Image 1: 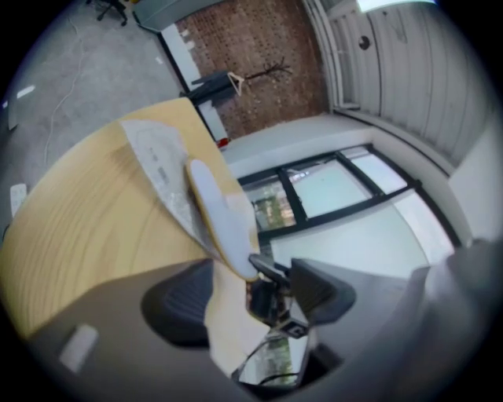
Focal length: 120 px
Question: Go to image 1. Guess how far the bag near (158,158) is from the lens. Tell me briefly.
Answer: 14.3 cm from the camera.

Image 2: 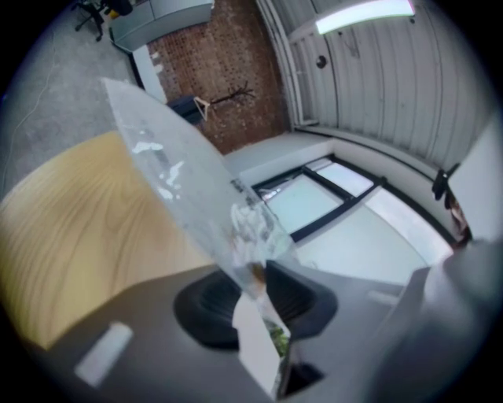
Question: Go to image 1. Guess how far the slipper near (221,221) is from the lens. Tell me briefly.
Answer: That's 21.7 cm.

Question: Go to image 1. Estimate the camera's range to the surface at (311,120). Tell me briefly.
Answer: 181.4 cm.

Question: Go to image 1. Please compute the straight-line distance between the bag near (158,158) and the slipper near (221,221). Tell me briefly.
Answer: 15.0 cm or so.

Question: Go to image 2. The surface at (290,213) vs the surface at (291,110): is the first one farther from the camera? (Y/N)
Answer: N.

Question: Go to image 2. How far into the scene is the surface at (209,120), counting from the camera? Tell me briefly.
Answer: Maybe 184.3 cm.

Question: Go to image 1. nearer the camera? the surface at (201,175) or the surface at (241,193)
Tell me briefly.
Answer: The surface at (201,175) is nearer.

